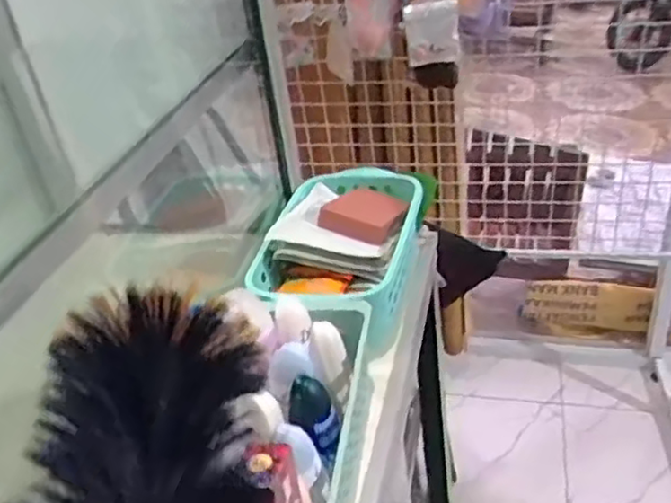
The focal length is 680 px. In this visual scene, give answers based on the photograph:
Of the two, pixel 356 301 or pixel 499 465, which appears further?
pixel 499 465

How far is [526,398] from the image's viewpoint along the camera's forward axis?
1.912 metres

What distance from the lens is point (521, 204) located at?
160.6 cm

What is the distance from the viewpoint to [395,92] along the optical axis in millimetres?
1428

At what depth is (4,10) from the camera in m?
0.752

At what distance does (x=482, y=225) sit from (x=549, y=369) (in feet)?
1.905

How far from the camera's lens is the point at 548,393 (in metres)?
1.928

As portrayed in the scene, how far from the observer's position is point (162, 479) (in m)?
0.349

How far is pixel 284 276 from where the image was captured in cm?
71.2

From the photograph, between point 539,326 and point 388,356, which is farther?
point 539,326

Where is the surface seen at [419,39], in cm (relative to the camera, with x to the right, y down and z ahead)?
(15.5, -39.0, 124.9)

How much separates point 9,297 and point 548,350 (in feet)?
5.935

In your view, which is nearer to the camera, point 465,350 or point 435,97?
point 435,97

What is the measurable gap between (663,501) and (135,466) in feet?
5.352

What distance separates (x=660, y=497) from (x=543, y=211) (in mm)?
739

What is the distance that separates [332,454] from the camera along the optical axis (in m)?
0.489

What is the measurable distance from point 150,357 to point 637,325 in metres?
1.897

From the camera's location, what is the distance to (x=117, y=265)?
667 millimetres

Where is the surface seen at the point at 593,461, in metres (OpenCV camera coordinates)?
(0.658, 0.535, 1.740)

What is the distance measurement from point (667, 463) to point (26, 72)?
5.358ft

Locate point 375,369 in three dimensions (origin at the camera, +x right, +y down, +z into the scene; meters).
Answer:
(0.037, 0.109, 0.630)

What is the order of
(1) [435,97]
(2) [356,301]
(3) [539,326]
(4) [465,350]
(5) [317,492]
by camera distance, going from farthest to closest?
(3) [539,326] > (4) [465,350] > (1) [435,97] > (2) [356,301] > (5) [317,492]

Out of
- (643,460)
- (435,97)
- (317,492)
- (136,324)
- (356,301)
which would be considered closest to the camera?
(136,324)
